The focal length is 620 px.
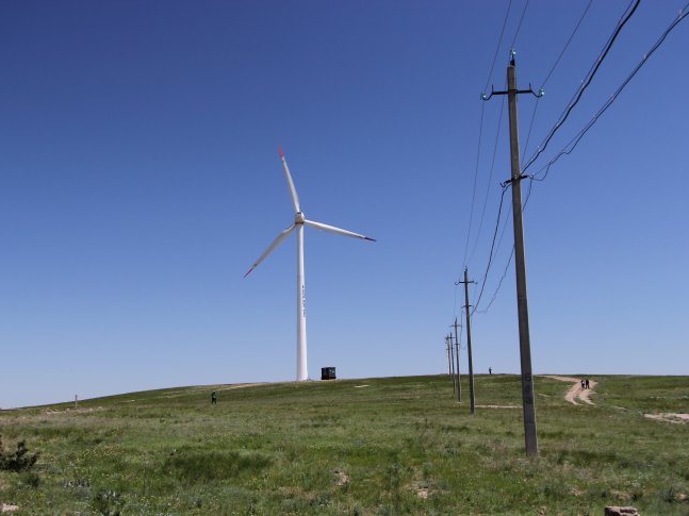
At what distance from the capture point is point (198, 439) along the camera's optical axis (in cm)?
2949

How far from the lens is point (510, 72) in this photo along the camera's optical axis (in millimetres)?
25394

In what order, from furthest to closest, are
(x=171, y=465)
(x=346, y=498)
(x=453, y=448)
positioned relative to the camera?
(x=453, y=448), (x=171, y=465), (x=346, y=498)

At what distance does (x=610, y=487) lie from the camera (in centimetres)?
1901

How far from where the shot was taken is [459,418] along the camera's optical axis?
44.8m

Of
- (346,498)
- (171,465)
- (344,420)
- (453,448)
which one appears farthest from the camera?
(344,420)

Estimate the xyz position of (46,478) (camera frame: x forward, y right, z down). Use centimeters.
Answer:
(2038, -991, 733)

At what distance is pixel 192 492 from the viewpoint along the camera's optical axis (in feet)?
62.0

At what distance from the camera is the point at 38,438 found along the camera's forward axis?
3048 centimetres

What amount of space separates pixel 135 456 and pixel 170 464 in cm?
234

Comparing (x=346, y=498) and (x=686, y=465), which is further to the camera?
(x=686, y=465)

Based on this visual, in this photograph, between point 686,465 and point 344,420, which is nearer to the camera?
point 686,465

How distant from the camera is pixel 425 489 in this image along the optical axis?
19220 mm

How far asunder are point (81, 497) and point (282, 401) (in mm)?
60954

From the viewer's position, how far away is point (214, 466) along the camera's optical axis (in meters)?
22.5

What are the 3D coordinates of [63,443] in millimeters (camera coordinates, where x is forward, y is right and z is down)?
(28872, -13227, 8718)

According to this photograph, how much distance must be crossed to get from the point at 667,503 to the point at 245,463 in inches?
544

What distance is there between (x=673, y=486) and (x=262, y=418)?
103ft

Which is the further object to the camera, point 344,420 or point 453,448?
point 344,420

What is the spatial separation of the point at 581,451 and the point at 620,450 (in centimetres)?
247

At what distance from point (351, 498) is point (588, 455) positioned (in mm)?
12370

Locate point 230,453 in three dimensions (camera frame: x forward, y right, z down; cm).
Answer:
(2461, -455, 782)

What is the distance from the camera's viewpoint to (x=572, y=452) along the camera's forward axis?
1020 inches
